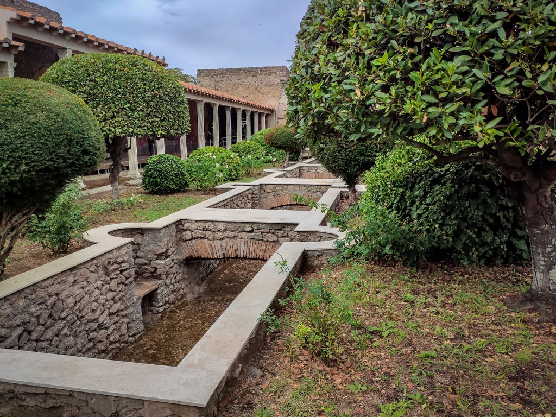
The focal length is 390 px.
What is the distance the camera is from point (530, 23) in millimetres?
2133

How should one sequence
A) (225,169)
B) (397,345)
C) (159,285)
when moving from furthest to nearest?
(225,169)
(159,285)
(397,345)

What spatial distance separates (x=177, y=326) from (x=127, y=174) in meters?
9.08

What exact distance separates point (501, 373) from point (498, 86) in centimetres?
166

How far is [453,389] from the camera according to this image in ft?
7.32

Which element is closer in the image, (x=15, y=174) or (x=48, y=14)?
(x=15, y=174)

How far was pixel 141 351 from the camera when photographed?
5.32 m

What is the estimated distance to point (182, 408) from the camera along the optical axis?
199 centimetres

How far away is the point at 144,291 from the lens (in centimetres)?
593

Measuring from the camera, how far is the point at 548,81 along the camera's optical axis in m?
2.03

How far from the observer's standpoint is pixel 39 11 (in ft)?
67.3

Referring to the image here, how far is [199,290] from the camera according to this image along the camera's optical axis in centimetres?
757

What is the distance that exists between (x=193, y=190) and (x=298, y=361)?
849 cm

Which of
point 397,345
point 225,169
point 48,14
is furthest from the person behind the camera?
point 48,14

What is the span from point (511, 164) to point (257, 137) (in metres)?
17.9

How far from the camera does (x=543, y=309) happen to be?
2975mm

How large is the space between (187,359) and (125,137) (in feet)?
26.4

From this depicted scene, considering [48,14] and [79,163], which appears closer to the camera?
[79,163]

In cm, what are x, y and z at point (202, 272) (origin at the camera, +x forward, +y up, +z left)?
(779, -128, 150)

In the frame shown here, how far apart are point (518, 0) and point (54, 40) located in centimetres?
1188

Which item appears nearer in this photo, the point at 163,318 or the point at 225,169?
the point at 163,318

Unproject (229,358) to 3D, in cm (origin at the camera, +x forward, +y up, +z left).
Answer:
(238, -90, 29)

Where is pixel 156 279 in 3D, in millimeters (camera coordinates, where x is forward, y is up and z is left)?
(6398, -1163, 1977)
